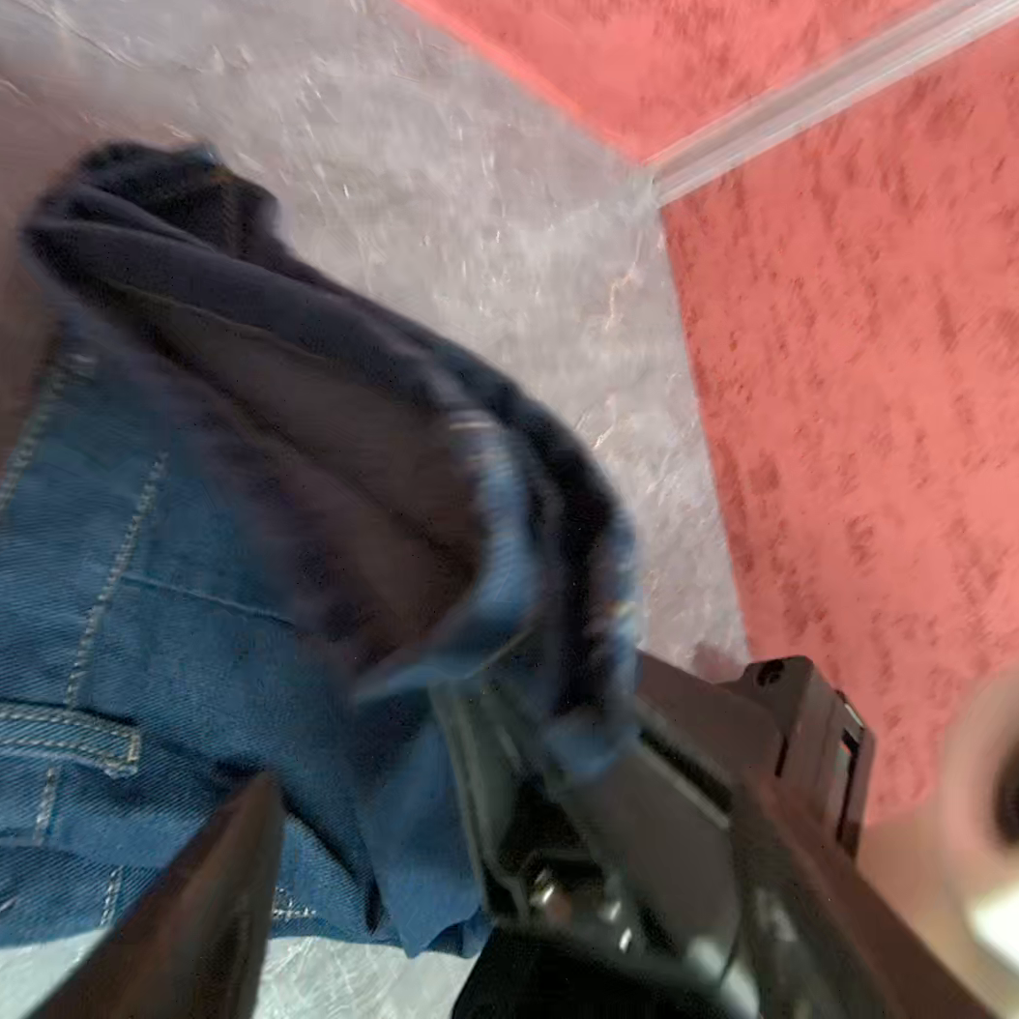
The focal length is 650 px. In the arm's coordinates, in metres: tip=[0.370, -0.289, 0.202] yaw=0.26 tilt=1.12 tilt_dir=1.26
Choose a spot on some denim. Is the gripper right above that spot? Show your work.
Denim: at (145, 582)
Spot straight below the gripper: (72, 767)
Error right in the picture ≈ 0.010 m
Error up in the picture ≈ 0.054 m
Picture right, in the arm's axes = (cos(yaw), sin(yaw)) = (cos(0.26), sin(0.26)) = (0.966, 0.257)
Picture up, in the arm's axes = (-sin(yaw), cos(yaw)) = (-0.257, 0.966)
Move = error right · picture right + error up · picture up = 0.010 · (0.966, 0.257) + 0.054 · (-0.257, 0.966) = (-0.004, 0.055) m
New position = tip + move = (0.370, -0.289) + (-0.004, 0.055) = (0.366, -0.234) m
Distance to move = √((-0.004)² + 0.055²) = 0.055 m
Lined up (within 0.02 m)? 0.055 ≥ 0.02, so no
